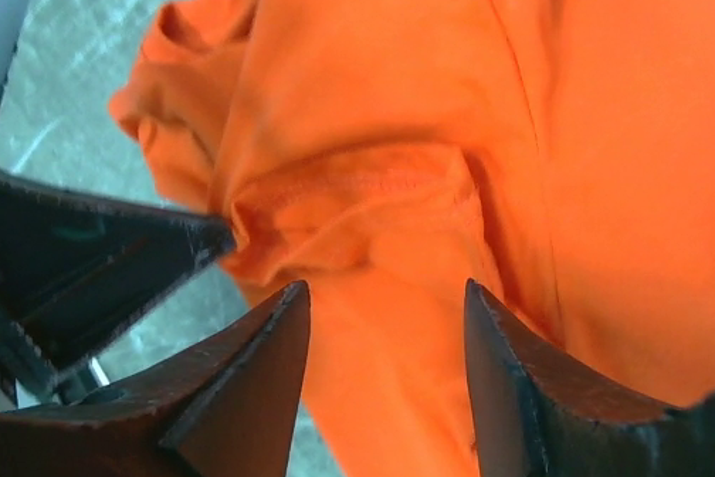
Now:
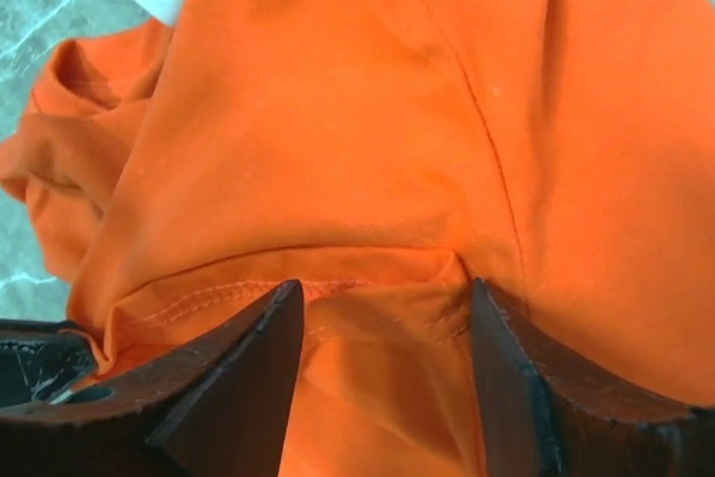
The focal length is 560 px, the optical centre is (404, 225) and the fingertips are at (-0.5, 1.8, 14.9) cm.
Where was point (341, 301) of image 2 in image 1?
[396, 190]
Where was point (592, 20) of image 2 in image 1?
out of view
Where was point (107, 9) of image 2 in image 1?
out of view
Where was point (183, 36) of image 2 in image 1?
out of view
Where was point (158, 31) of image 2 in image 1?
out of view
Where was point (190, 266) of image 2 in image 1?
[278, 167]
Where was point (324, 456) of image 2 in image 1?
[386, 322]
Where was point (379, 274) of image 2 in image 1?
[423, 166]
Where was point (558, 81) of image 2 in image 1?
out of view
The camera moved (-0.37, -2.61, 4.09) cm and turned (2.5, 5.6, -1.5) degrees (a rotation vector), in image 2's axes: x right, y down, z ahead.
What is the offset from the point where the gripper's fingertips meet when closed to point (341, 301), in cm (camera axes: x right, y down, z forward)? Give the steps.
Same point in image 1: (396, 190)
Lens distortion: small
Corrected for the turn = (396, 190) rotated by (-2.5, -5.6, 1.5) degrees = (342, 213)
Parallax in y = 213 - 301 = -88 px
Pixels from centre = 213 - 225 = -12 px
Depth = (focal length * move down - pixels from centre * move ahead) / parallax = (560 * (-2.61) - (-12) * 4.09) / (-88) = (-1461.6 - (-49.08)) / (-88) = -1412.52 / (-88) = 16.1 cm
Right of the camera = (x - centre x) * depth / focal length = (341 - 404) * 16.1 / 560 = -1.8 cm
Down from the camera = (y - centre y) * depth / focal length = (301 - 225) * 16.1 / 560 = 2.2 cm
Offset = (right, down, depth) - fingertips = (-1.8, 2.2, 16.1) - (-0.5, 1.8, 14.9) = (-1.3, 0.4, 1.2) cm
If I closed now, would that point be between the fingertips? maybe
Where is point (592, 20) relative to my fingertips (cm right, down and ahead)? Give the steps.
Same point in image 1: out of view, so can't triangulate
Depth ≈ 13.0 cm
Right of the camera = (x - centre x) * depth / focal length = (592 - 404) * 13.0 / 560 = 4.4 cm
Down from the camera = (y - centre y) * depth / focal length = (20 - 225) * 13.0 / 560 = -4.8 cm
Offset = (right, down, depth) - fingertips = (4.4, -4.8, 13.0) - (-0.5, 1.8, 14.9) = (4.9, -6.6, -1.9) cm
If I closed now, would that point be between the fingertips? no
